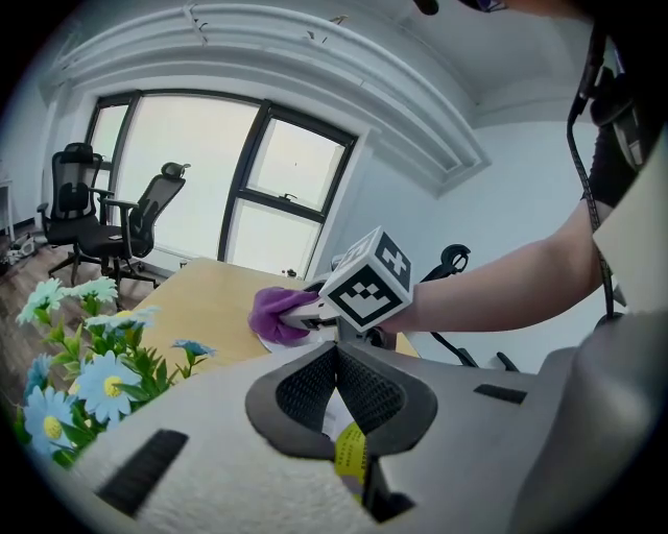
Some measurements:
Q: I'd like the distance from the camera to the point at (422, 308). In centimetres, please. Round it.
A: 16
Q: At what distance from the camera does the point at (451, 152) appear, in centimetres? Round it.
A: 115
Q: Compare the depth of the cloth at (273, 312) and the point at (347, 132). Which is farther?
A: point at (347, 132)
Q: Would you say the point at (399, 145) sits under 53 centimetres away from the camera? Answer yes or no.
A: no
